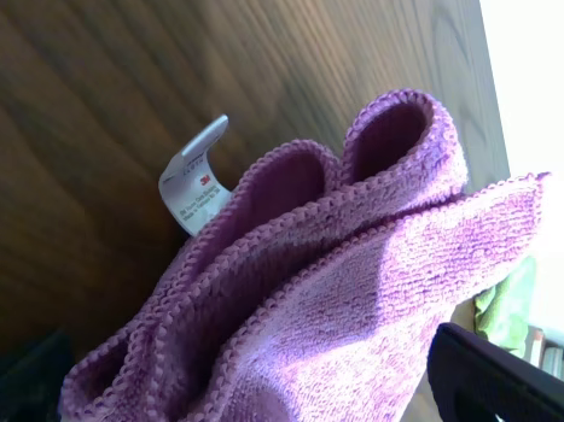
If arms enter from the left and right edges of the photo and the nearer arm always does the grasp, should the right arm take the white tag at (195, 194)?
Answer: No
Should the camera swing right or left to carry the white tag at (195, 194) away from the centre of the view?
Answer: Right
